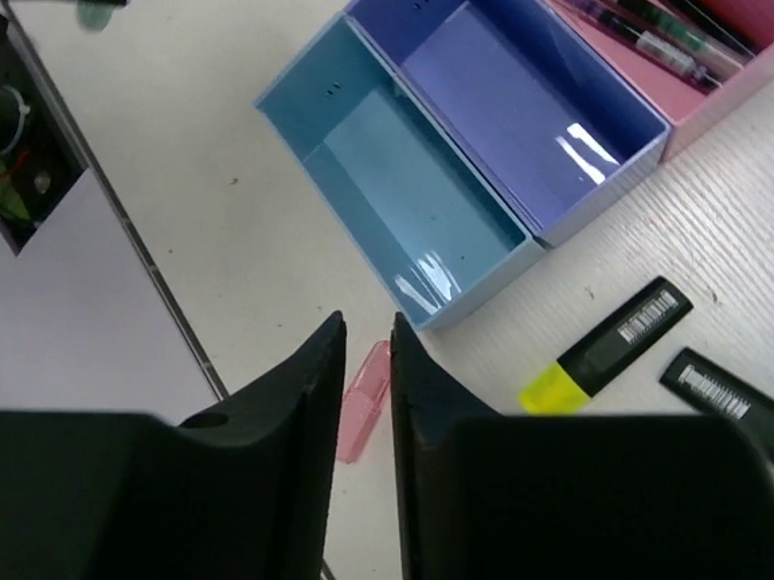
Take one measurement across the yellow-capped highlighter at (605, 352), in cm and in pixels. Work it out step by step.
Physical size ≈ 2.5 cm
Endpoints: (589, 333), (621, 371)
Size in pixels = √((621 - 589)² + (371 - 333)²) = 50 px
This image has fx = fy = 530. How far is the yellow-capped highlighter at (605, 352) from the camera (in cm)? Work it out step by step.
Distance from the camera = focal length · physical size / size in pixels = 530 · 2.5 / 50 = 26.5 cm
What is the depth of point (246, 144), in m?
0.402
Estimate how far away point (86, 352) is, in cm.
45.3
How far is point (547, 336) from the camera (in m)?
0.308
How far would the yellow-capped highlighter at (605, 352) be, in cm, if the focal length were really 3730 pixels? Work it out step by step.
Distance from the camera = focal length · physical size / size in pixels = 3730 · 2.5 / 50 = 186.5 cm
